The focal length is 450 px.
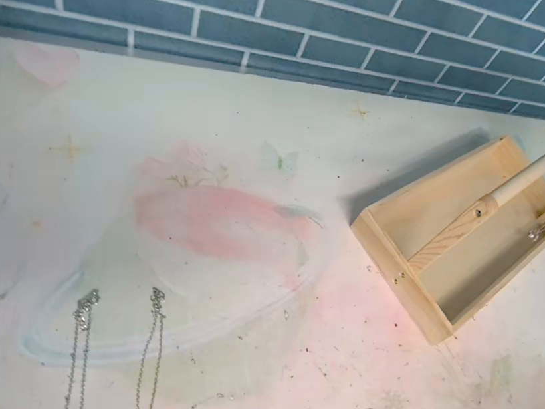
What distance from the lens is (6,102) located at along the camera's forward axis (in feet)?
1.465

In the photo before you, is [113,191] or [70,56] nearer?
[113,191]

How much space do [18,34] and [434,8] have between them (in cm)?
43.8

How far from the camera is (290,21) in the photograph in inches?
20.75

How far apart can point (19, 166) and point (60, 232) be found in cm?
6.4

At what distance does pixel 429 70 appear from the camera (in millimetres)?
622

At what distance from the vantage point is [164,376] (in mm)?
364

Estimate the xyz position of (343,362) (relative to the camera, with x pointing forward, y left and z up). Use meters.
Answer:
(0.406, -0.068, -0.140)

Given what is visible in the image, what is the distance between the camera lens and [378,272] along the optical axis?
466 mm

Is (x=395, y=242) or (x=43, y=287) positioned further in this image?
(x=395, y=242)

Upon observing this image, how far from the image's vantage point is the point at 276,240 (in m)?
0.450

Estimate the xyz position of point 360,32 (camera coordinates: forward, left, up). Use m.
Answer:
(0.558, -0.112, 0.197)

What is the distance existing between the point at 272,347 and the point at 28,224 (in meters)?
0.213

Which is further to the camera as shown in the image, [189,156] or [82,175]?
[189,156]

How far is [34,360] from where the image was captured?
13.78 inches

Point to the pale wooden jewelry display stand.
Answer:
(458,241)

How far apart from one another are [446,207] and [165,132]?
333 mm

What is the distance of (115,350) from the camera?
36.6 cm
